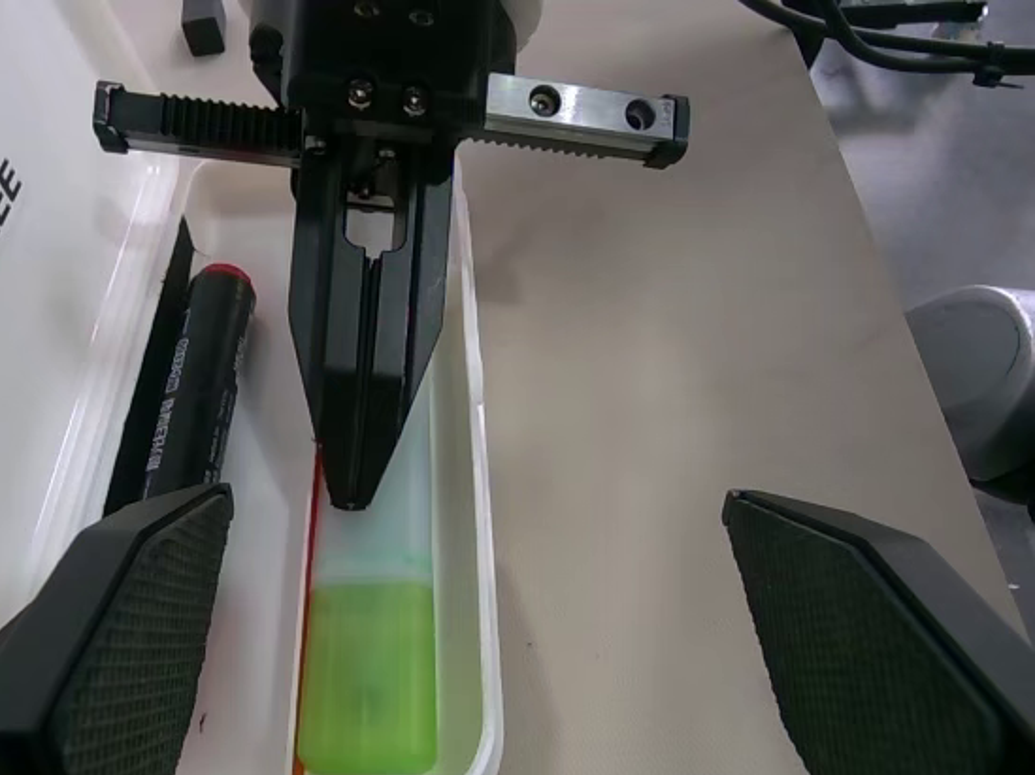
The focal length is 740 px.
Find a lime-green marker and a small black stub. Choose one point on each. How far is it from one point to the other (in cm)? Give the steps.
Lime-green marker: at (366, 725), depth ~ 12.0 cm
Small black stub: at (212, 29), depth ~ 25.9 cm
Offset across the image ~ 20.8 cm
Depth offset = 25.9 - 12.0 = 13.9 cm
Straight-line distance = sqrt(offset across the image**2 + depth offset**2) = sqrt(20.8**2 + 13.9**2) = 25.0 cm
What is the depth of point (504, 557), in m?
0.148
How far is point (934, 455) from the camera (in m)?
0.153
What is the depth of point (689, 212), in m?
0.201
